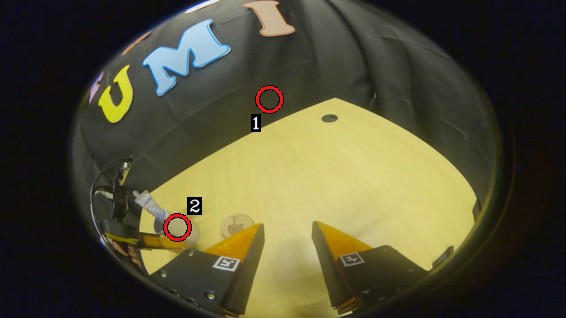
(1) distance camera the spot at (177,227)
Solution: 0.217 m
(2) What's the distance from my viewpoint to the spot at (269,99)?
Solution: 0.526 m
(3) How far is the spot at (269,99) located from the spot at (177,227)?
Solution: 0.580 m
